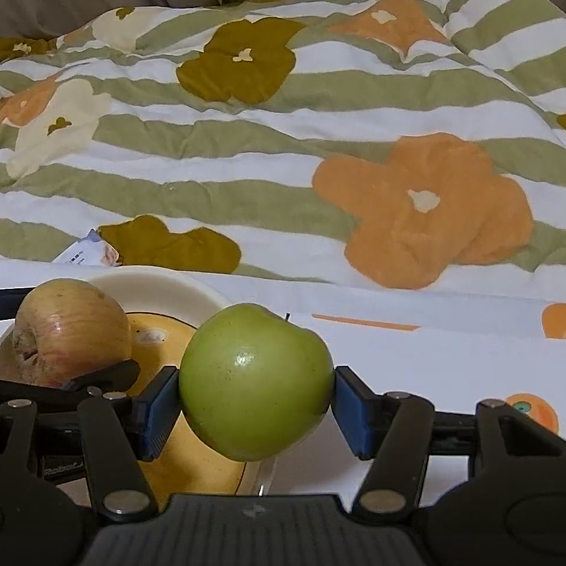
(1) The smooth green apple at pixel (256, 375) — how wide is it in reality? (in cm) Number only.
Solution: 4.7
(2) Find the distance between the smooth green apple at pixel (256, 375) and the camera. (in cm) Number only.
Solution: 12.1
